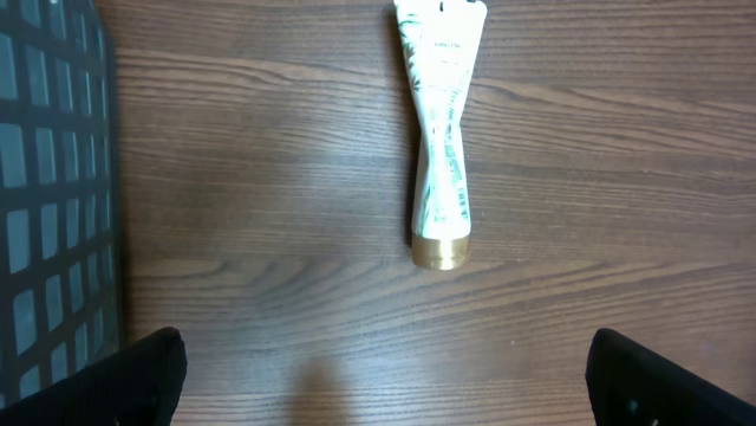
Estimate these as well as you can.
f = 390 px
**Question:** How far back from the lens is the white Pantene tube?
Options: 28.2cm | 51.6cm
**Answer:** 28.2cm

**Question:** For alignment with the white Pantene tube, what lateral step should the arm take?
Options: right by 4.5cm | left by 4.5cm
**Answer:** right by 4.5cm

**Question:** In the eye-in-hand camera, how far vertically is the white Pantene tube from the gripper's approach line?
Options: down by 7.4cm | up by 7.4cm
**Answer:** up by 7.4cm

